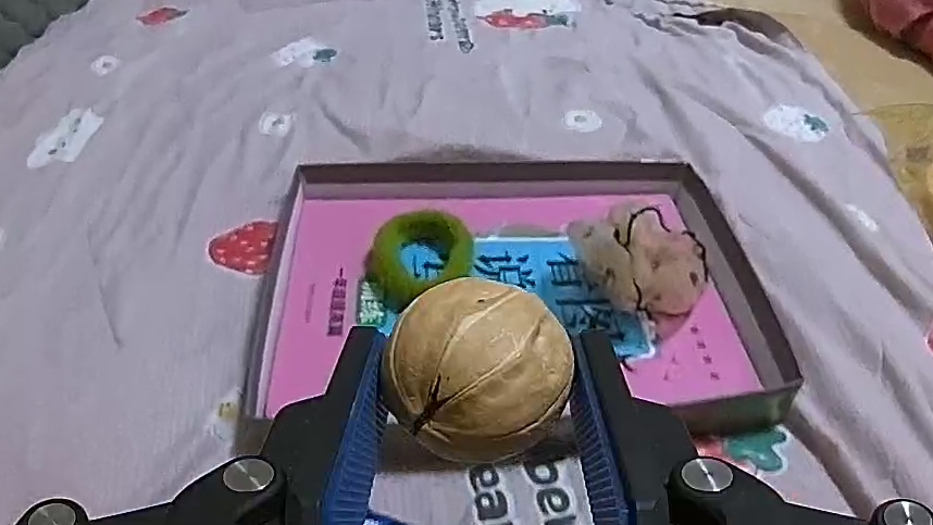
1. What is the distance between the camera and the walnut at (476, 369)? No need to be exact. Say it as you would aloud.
Four inches.
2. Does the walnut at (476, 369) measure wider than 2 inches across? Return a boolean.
False
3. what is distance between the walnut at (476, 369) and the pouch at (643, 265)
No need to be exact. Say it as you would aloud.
Twelve inches.
